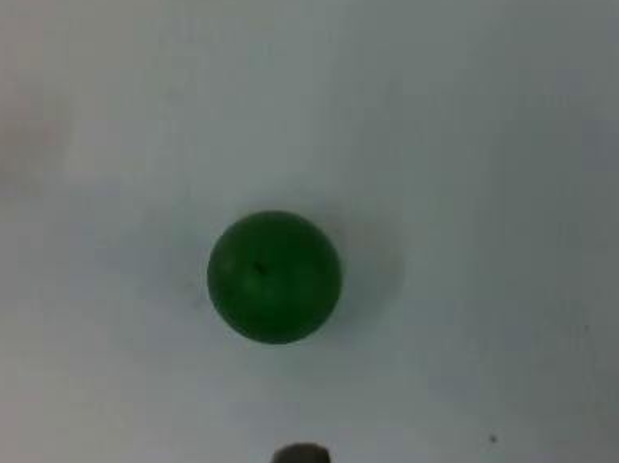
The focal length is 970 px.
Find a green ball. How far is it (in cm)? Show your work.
Pixel: (275, 266)
Edges: (207, 277), (340, 277)
Size in the image = 340 - 207 = 133 px
Actual size ≈ 4.4 cm
Depth = focal length * actual size / size in the image = 970 * 4.4 / 133 = 32.1 cm
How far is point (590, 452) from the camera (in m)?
0.335
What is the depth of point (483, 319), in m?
0.346
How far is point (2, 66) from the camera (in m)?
0.371
